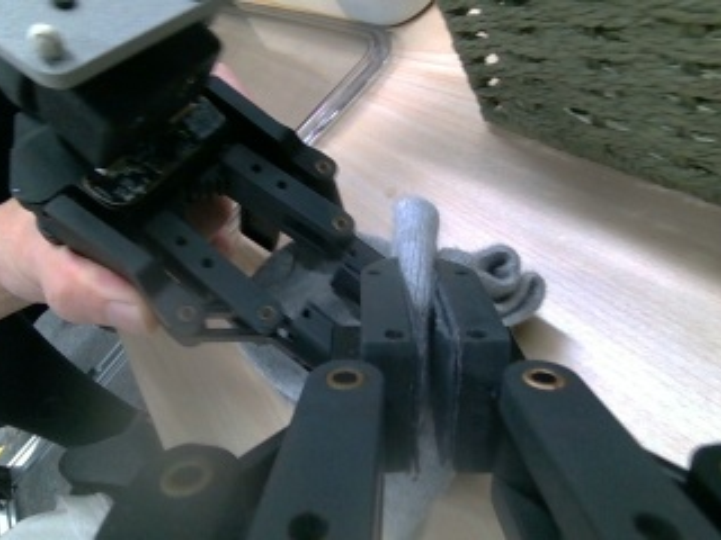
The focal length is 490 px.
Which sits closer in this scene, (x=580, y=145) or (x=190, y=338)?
(x=190, y=338)

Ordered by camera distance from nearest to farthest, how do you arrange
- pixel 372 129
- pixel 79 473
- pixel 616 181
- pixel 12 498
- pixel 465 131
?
pixel 616 181, pixel 465 131, pixel 372 129, pixel 79 473, pixel 12 498

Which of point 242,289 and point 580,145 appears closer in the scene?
point 242,289

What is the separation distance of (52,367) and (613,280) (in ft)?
1.50

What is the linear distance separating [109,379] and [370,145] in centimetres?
140.4

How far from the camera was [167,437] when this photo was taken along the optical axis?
214 millimetres

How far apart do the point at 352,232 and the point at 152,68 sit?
0.249 feet

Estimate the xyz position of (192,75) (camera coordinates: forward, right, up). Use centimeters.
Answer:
(13.8, -4.7, 5.5)

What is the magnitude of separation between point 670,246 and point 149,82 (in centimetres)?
15.8

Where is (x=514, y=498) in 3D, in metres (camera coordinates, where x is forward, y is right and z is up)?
(0.071, 0.023, -0.033)

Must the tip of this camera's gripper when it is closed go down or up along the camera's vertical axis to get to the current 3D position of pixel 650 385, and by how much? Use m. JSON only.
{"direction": "down", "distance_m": 0.024}

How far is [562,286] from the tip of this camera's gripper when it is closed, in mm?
73

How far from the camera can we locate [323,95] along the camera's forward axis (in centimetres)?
29.0

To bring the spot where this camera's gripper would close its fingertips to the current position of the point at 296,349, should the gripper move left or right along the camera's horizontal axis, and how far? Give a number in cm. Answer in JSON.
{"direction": "left", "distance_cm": 3.0}

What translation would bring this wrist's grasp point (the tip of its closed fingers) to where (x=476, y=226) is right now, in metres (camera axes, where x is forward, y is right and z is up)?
(0.077, 0.034, 0.025)

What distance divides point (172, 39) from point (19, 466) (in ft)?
5.55

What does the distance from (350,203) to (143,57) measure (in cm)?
12.2

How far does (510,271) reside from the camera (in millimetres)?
140

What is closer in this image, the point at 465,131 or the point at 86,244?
the point at 86,244

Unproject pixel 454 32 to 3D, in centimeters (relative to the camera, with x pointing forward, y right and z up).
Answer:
(18.0, 3.5, 8.8)

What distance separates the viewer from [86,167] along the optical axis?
0.14 meters

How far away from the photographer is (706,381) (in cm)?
12.7

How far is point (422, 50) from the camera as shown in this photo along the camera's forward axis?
0.876 ft

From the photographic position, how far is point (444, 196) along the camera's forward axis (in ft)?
0.68

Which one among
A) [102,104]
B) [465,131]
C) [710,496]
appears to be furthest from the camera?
[465,131]

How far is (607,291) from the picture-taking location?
0.498 feet

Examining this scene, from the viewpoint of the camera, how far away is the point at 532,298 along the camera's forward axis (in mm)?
145
